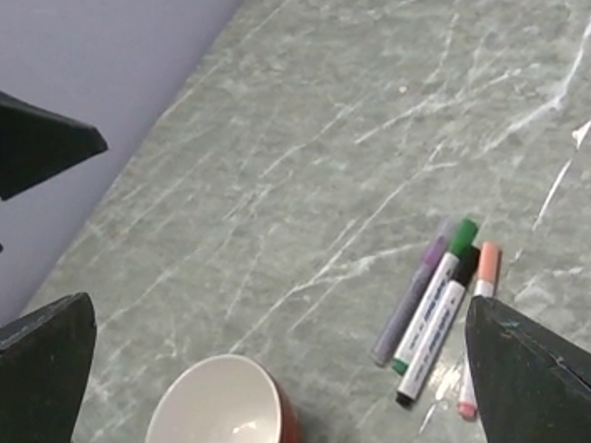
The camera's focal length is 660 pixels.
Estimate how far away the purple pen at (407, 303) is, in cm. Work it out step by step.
Real size ~ 12.2 cm
Endpoints: (376, 362), (452, 221)
Apparent size = sqrt((452 - 376)**2 + (362 - 221)**2) = 160 px
Depth = focal length * real size / apparent size = 660 * 12.2 / 160 = 50.3 cm
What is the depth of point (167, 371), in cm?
58.1
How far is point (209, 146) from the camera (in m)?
0.723
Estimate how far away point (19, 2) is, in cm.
69.9
